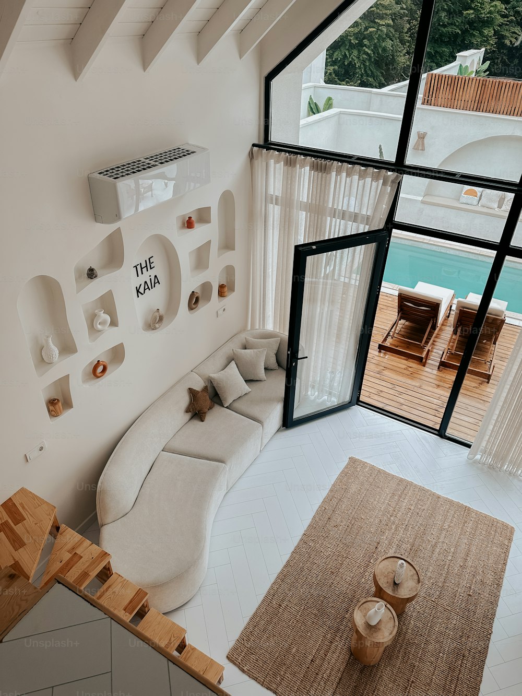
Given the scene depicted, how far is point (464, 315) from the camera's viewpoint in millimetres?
5547

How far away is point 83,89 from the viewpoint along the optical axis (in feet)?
10.2

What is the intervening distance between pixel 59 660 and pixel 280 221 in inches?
165

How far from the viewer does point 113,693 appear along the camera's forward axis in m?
1.75

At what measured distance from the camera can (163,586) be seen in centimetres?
345

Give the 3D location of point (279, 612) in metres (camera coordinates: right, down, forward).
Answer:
(0.14, 1.92, 3.69)

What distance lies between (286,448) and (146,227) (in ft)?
8.25

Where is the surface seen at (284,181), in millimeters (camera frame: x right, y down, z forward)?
(224, -1603, 4891)

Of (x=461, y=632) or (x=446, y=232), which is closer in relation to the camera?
(x=461, y=632)

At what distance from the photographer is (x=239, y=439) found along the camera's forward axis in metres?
4.59

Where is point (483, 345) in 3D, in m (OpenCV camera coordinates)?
(2.31, -0.02, 5.25)

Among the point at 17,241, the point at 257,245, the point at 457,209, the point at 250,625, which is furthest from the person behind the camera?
the point at 257,245

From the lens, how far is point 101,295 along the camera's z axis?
3.82m

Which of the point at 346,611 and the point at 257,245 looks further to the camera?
the point at 257,245

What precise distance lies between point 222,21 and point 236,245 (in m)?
2.04

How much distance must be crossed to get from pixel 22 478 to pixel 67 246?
1640 mm

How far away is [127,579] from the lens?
3.41m

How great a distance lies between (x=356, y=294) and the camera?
16.2ft

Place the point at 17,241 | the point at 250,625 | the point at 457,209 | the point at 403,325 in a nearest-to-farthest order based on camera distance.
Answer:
the point at 17,241 < the point at 250,625 < the point at 457,209 < the point at 403,325

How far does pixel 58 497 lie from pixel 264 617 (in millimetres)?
1794

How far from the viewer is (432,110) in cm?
410

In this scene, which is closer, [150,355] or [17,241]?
[17,241]

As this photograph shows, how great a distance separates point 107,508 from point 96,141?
2595 mm
